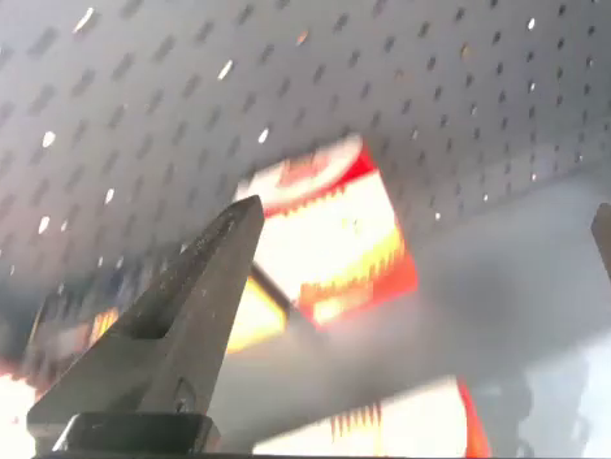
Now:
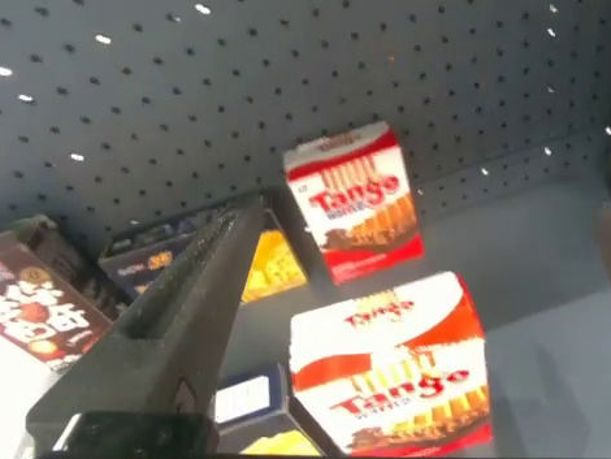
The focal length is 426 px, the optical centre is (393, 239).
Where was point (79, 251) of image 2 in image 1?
[9, 322]
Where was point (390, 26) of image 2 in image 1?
[353, 17]
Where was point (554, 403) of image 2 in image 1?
out of view
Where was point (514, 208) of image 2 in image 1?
[519, 216]
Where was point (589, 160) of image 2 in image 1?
[606, 151]
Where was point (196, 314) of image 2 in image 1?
on the gripper
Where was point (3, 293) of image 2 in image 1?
out of view
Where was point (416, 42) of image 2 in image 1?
[395, 34]
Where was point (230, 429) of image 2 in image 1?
out of view
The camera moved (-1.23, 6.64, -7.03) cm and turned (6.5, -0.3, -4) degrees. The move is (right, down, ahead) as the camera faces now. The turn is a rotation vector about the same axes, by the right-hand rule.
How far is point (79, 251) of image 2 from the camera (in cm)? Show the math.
Match in image 1: (9, 322)
Lens distortion: too large to triangulate
Depth: about 40.0 cm
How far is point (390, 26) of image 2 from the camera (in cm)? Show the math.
Match in image 1: (353, 17)
Lens distortion: small
Without the rotation = (353, 17) rotated by (-6.5, 0.3, 4) degrees = (370, 73)
Parallax in y = 73 - 26 = 47 px
Pixels from centre = 73 - 239 = -166 px
Depth = (focal length * move down - pixels from centre * move ahead) / parallax = (426 * 6.64 - (-166) * (-7.03)) / 47 = (2828.64 - 1166.98) / 47 = 1661.66 / 47 = 35.4 cm
